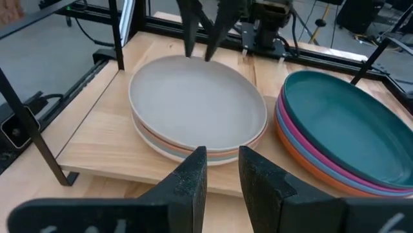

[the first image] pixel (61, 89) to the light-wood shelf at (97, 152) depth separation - 127mm
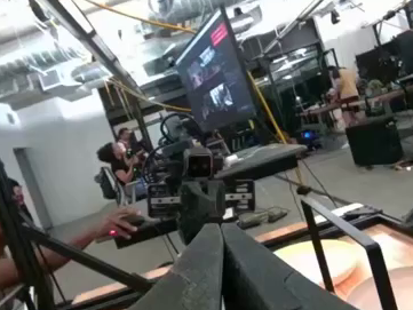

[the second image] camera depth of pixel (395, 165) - 4230mm
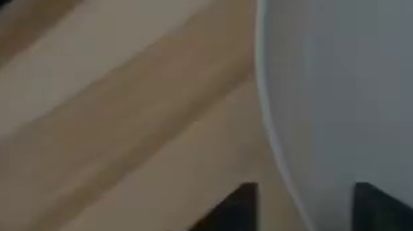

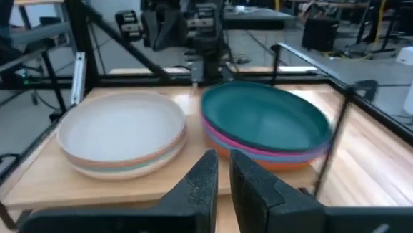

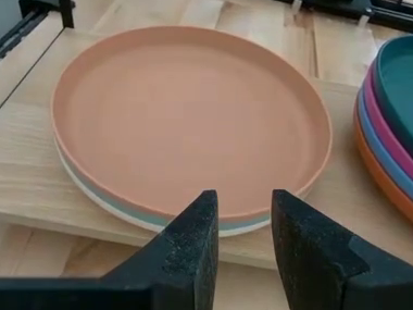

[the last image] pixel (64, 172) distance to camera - 230mm
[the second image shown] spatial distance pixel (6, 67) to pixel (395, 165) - 4649mm
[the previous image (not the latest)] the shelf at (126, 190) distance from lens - 294mm
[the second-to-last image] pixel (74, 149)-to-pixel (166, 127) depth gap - 62mm
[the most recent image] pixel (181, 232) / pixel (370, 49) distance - 502mm
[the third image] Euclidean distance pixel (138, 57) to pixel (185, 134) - 26mm
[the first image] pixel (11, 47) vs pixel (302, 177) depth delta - 1628mm
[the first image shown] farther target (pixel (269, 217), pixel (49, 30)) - pixel (49, 30)
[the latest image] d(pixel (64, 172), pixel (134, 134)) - 51mm
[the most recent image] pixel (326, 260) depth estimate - 64mm
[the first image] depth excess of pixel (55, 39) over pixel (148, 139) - 1873mm
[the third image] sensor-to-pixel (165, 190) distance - 123mm
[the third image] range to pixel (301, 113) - 110mm
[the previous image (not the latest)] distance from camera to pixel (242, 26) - 1104mm
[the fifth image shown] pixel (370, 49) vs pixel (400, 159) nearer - pixel (400, 159)
